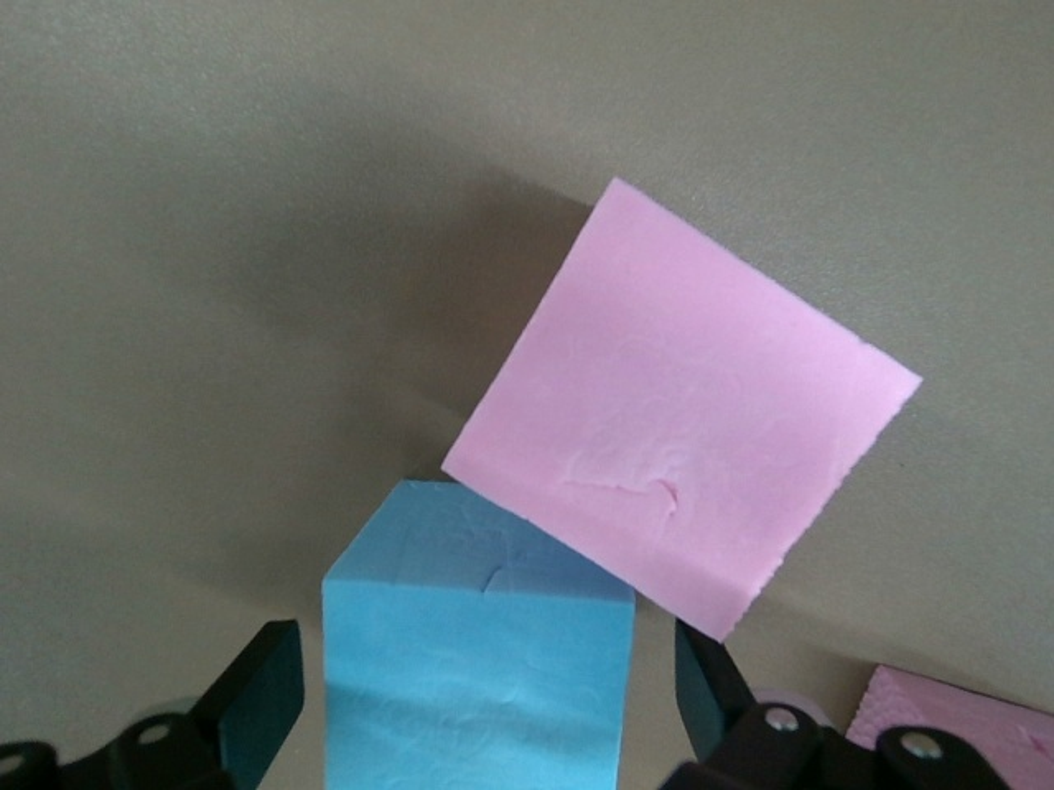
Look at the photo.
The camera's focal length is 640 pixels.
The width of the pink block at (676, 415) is 6.0 cm.
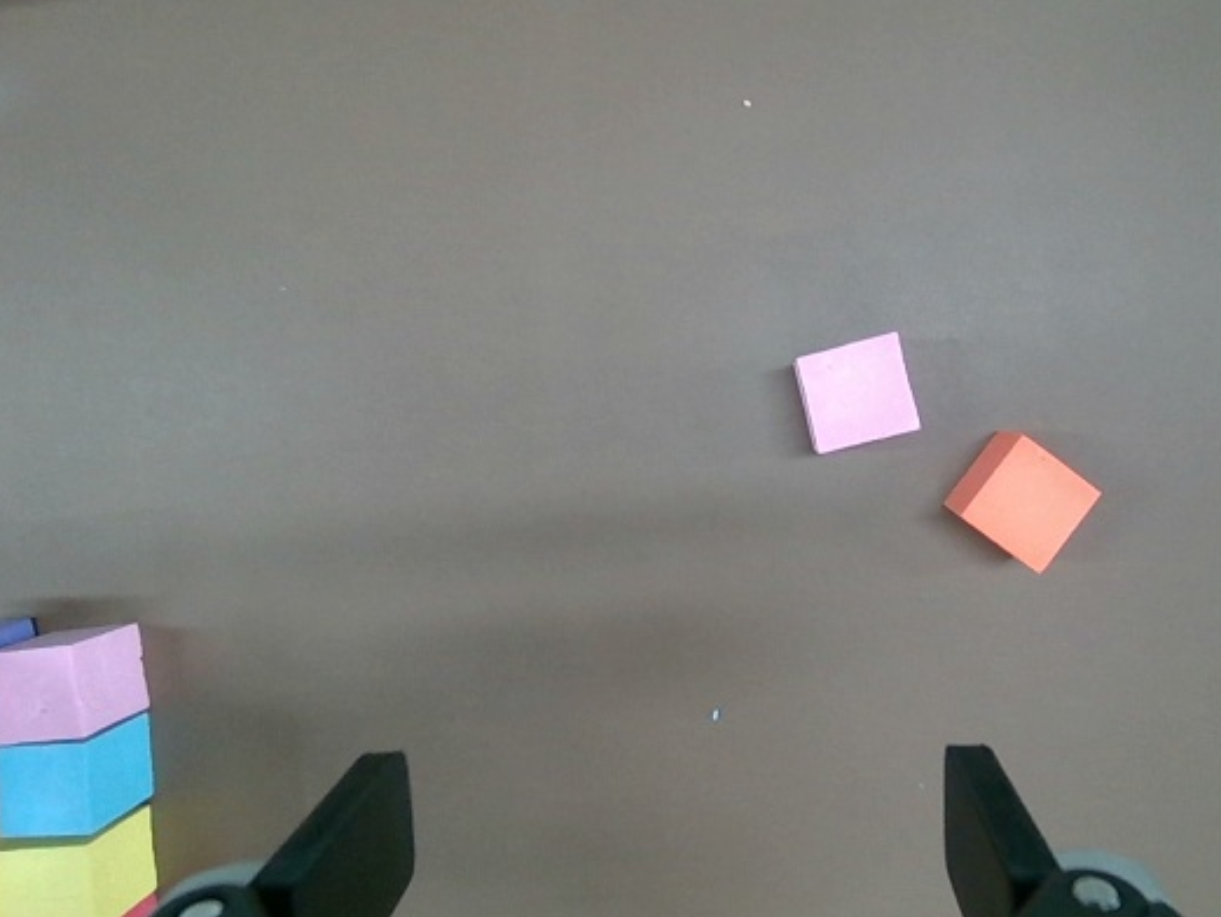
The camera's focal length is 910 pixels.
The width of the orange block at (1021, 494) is 7.2 cm.
